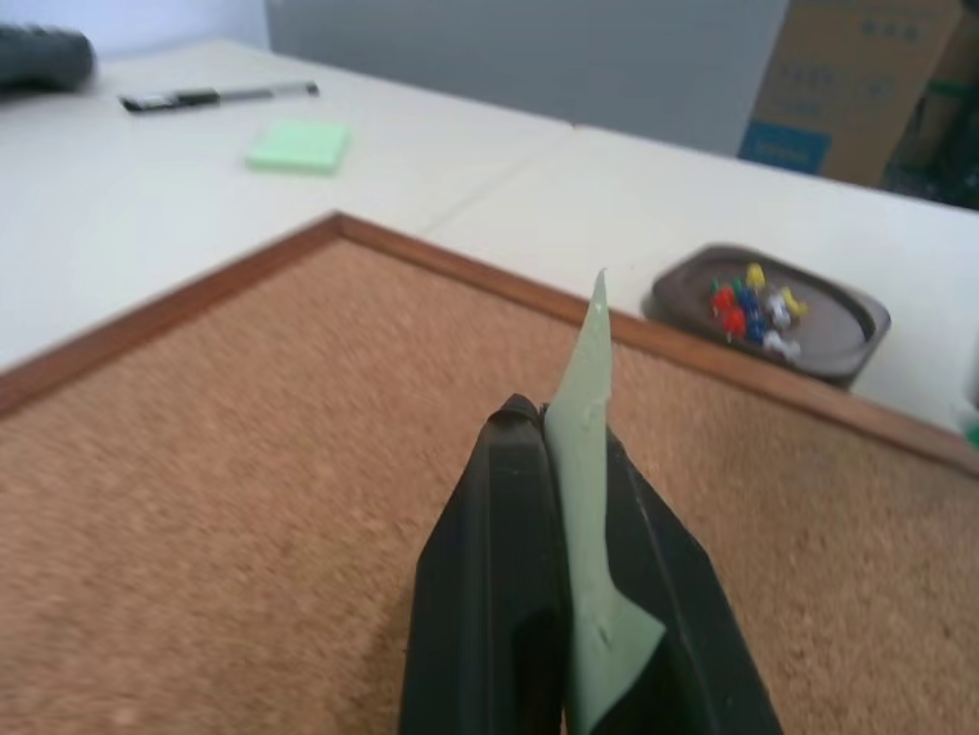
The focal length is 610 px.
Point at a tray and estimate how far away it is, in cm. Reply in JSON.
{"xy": [848, 314], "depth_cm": 27.0}
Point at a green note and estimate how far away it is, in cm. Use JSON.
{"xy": [591, 368], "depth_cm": 7.8}
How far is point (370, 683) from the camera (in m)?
0.122
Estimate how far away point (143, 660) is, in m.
0.121
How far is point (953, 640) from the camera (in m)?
0.142
